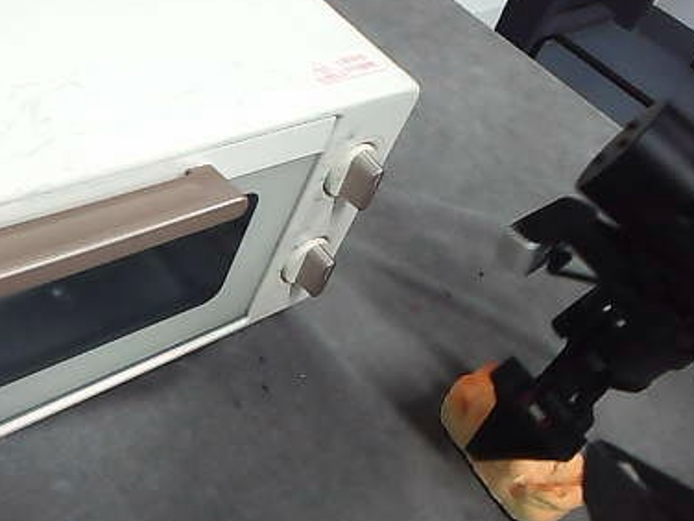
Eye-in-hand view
Question: Which is the more distant of the golden-orange bread at (539, 488) and the spot at (191, 30)? Return JSON.
Answer: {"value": "golden-orange bread at (539, 488)"}

Question: What depth does the camera see the spot at (449, 265) at? I need it in centimeters. Return JSON.
Answer: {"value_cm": 69.9}

Question: Which is the far one, the spot at (364, 181) or the spot at (482, 287)? Return JSON.
Answer: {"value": "spot at (482, 287)"}

Question: What is the distance between the spot at (264, 2) and the golden-orange bread at (539, 488), measured point to point? I need it in centimeters. Return JSON.
Answer: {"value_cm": 32.5}

